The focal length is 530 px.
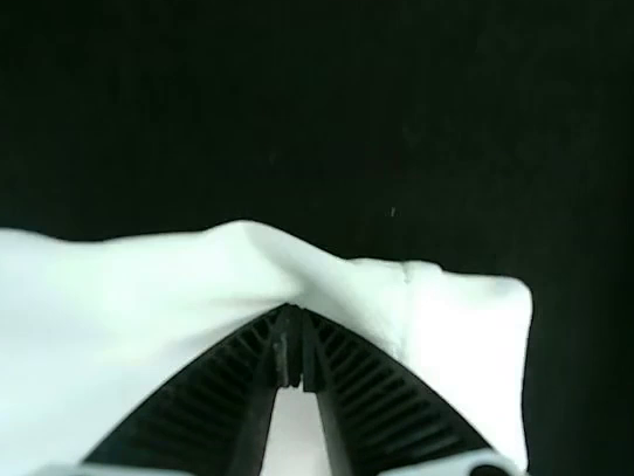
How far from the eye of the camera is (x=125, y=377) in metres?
0.129

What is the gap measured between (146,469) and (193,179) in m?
0.063

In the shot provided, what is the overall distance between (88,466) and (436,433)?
0.053 meters

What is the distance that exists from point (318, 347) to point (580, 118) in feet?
0.247

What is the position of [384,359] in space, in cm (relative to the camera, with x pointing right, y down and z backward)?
(1.3, 2.4, -10.4)

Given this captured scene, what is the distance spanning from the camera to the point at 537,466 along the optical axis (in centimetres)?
13.3

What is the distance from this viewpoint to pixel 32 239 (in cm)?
12.3

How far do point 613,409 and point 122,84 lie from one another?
13.9cm

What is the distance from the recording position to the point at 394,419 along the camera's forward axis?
0.090 metres

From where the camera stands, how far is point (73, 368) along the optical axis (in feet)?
0.421

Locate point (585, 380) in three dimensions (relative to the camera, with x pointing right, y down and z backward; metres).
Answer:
(0.065, 0.035, -0.127)

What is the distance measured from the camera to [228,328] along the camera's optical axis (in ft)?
0.409

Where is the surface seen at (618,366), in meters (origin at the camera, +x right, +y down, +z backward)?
(0.073, 0.031, -0.126)

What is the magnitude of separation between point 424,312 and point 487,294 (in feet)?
0.050

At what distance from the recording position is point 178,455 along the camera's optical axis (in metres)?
0.082

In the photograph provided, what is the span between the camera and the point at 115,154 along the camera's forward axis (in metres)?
0.120

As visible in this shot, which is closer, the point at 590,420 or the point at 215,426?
the point at 215,426

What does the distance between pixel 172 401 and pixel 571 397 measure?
0.311 ft

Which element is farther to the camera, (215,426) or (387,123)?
(387,123)

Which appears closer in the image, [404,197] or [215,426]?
[215,426]

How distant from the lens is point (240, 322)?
124 millimetres
